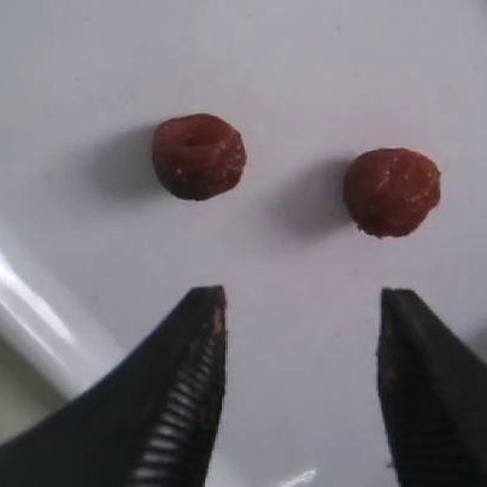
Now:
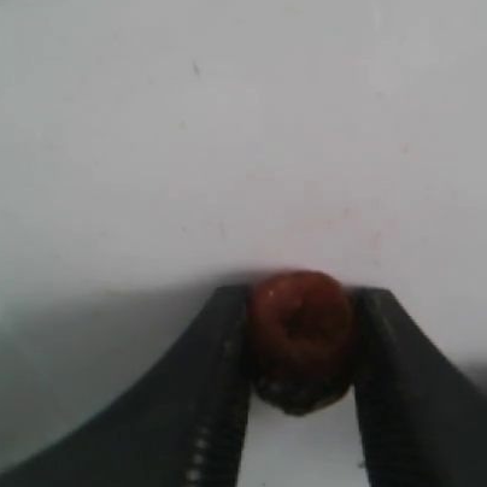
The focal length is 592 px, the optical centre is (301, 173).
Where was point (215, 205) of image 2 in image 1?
[119, 76]
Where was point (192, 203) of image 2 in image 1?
[102, 77]
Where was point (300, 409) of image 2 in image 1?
[205, 194]
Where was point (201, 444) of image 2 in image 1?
on the gripper
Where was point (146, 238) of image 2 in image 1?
[73, 108]
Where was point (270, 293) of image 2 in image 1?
[166, 129]
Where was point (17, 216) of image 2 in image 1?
out of view
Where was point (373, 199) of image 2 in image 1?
[228, 56]
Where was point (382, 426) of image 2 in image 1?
on the gripper
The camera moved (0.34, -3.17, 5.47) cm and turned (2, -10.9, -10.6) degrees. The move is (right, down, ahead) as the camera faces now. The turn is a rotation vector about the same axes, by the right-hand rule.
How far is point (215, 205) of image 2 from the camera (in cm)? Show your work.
In image 1: (119, 76)
Lens distortion: small
Corrected for the turn = (119, 76) rotated by (-2, 10.9, 10.6) degrees = (255, 80)
Shift in y = 80 − 205 = -125 px
Pixels from centre = 80 − 173 = -93 px
Depth = (focal length × move down − pixels from centre × move ahead) / shift = (592 × (-3.17) − (-93) × 5.47) / (-125) = (-1876.64 − (-508.71)) / (-125) = -1367.93 / (-125) = 10.9 cm
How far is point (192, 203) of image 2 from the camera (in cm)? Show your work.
In image 1: (102, 77)
Lens distortion: small
Corrected for the turn = (102, 77) rotated by (-2, 10.9, 10.6) degrees = (239, 78)
Shift in y = 78 − 203 = -125 px
Pixels from centre = 78 − 173 = -95 px
Depth = (focal length × move down − pixels from centre × move ahead) / shift = (592 × (-3.17) − (-95) × 5.47) / (-125) = (-1876.64 − (-519.65)) / (-125) = -1356.99 / (-125) = 10.9 cm
